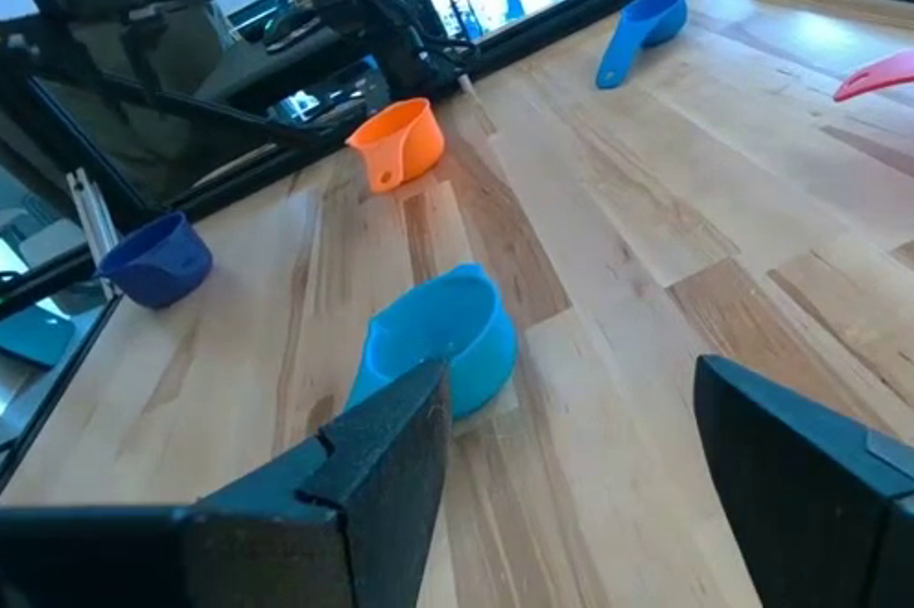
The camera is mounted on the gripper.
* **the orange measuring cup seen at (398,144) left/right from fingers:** left: 11 centimeters
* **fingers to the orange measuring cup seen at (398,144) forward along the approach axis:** 40 centimeters
